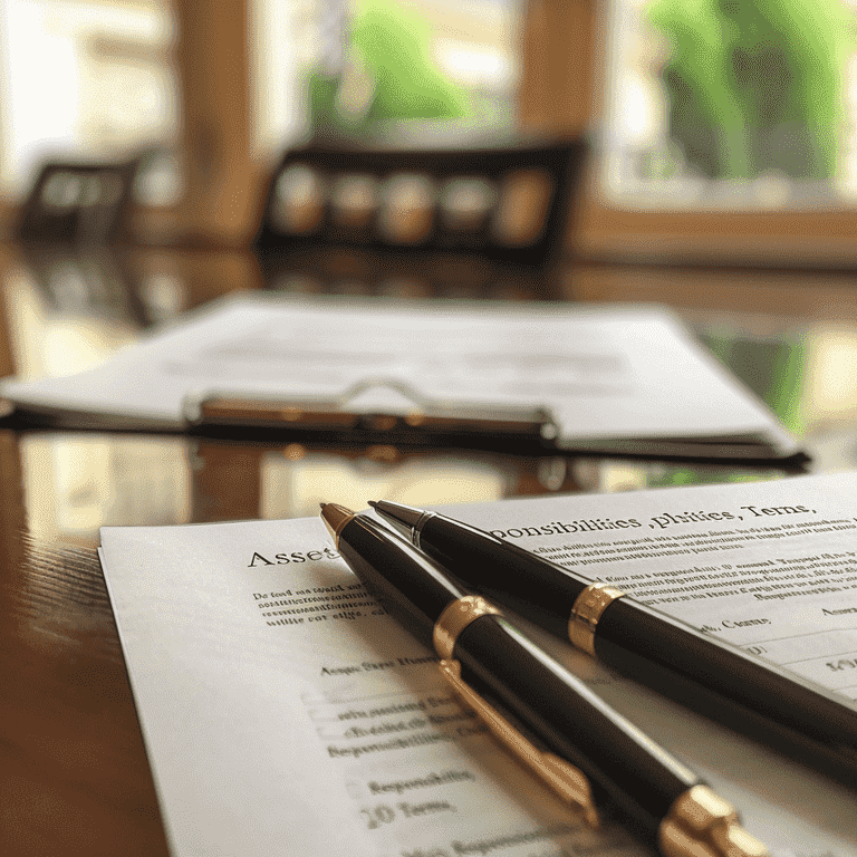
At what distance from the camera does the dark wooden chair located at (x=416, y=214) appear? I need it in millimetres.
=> The dark wooden chair located at (x=416, y=214) sits 1820 millimetres from the camera.
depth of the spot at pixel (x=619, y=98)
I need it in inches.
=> The camera is separated from the spot at pixel (x=619, y=98) by 95.6 inches.
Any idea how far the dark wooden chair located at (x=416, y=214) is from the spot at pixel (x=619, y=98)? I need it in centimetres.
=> Straight-line distance, the dark wooden chair located at (x=416, y=214) to the spot at pixel (x=619, y=98): 78.3 centimetres.
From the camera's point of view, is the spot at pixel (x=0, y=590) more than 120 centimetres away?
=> No.
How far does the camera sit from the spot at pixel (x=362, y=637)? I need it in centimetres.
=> The distance from the camera to the spot at pixel (x=362, y=637) is 42.9 centimetres.
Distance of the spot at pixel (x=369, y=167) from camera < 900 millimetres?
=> No.
